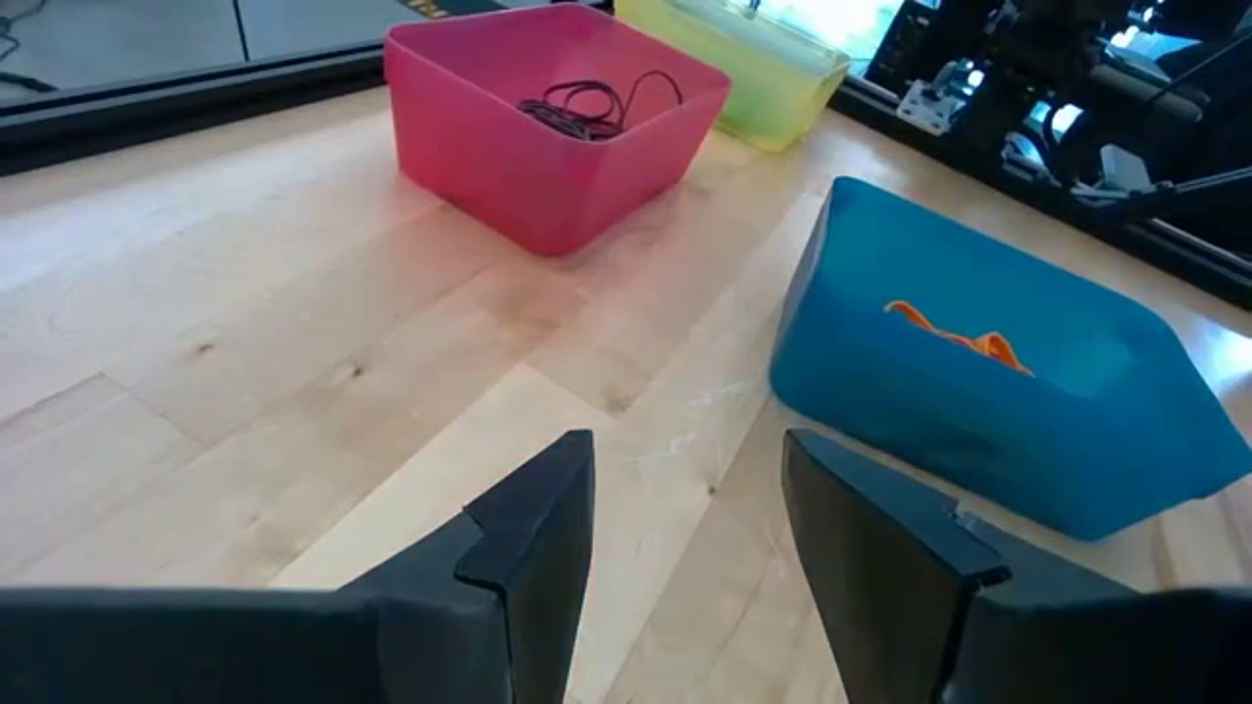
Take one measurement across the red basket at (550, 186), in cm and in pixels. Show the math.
Physical span ≈ 17.6 cm
Edges: (386, 41), (671, 184)
Apparent span = √((671 - 386)² + (184 - 41)²) = 319 px
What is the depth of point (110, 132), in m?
0.28
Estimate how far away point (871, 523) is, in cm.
7.6
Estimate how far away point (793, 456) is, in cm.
10.3
